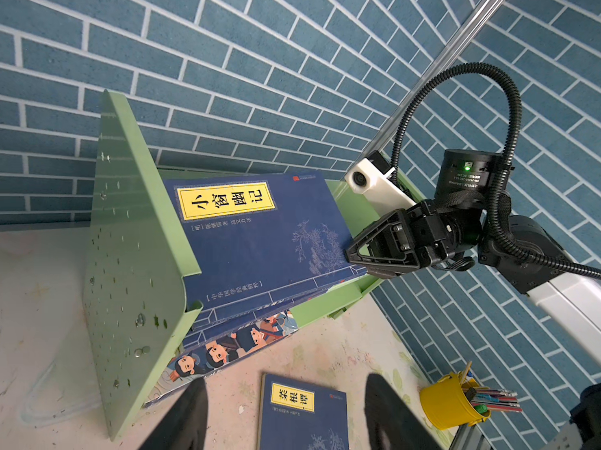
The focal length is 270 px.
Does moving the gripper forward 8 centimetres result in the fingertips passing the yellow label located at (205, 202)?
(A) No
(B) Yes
(A) No
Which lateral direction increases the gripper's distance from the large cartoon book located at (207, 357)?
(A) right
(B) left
(A) right
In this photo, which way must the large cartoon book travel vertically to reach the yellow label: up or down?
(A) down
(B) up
(B) up
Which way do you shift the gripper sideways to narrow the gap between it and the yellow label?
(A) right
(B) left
(B) left
